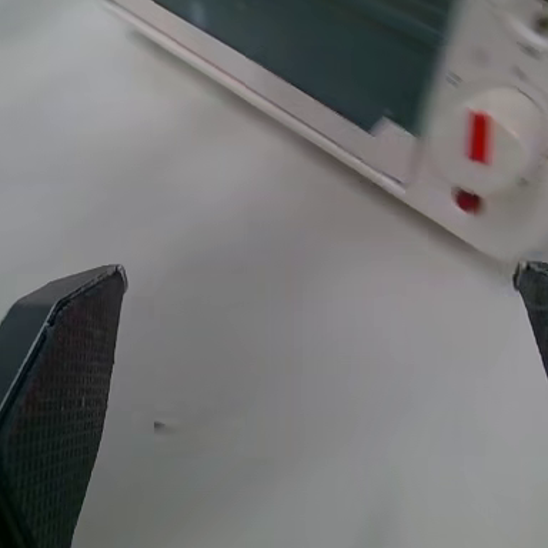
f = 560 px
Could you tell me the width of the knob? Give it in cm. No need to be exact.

4

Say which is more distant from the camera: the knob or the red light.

red light

